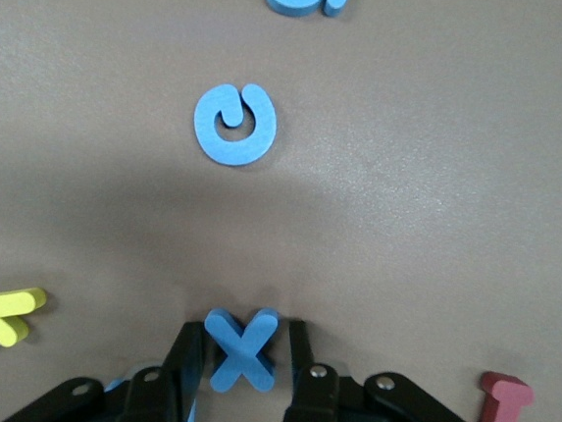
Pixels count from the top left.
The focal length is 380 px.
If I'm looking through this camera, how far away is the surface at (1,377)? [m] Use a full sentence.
In camera coordinates, the surface at (1,377) has a depth of 0.153 m.
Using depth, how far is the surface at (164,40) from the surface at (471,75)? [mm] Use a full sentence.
A straight line from the surface at (164,40) to the surface at (471,75) would be 124 mm long.
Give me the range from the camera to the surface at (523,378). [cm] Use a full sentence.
The range from the camera to the surface at (523,378) is 16.0 cm.
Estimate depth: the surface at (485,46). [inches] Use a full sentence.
The surface at (485,46) appears at a camera distance of 6.0 in.
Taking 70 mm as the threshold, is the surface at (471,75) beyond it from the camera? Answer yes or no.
Yes.
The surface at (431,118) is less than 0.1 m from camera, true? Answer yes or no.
No.
